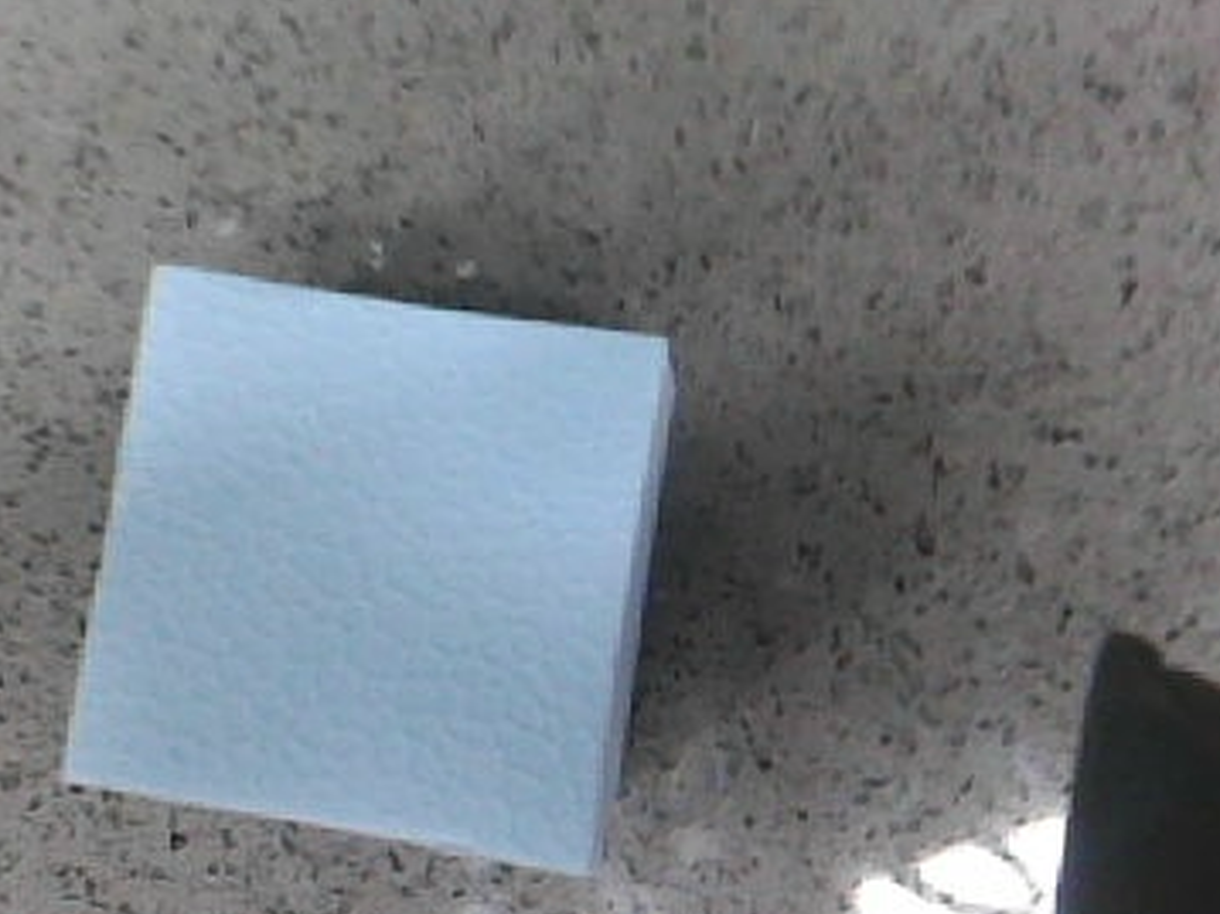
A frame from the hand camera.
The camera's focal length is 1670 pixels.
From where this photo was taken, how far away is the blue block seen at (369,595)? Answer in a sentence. The distance from the camera to the blue block seen at (369,595) comes out to 18.4 centimetres.
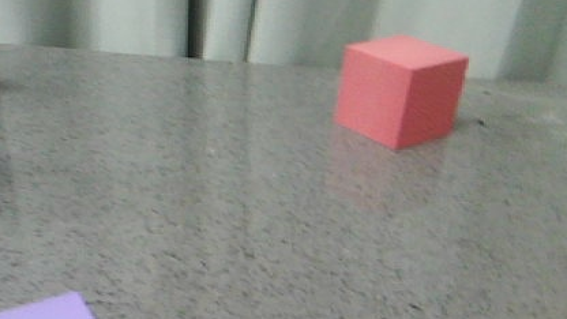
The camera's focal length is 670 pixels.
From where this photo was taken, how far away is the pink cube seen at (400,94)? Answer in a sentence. The distance from the camera to the pink cube seen at (400,94) comes out to 45.6 centimetres.
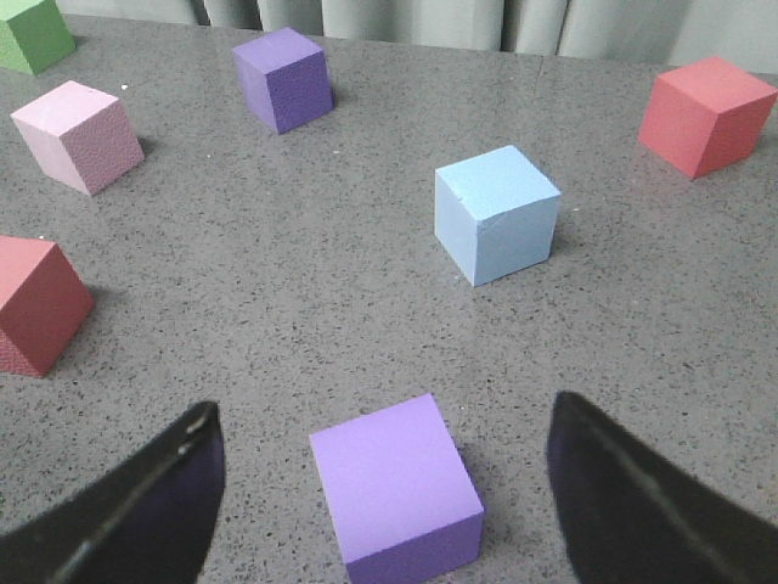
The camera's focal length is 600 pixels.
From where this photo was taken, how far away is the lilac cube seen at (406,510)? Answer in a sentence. The distance from the camera to the lilac cube seen at (406,510) comes out to 24.9 centimetres.
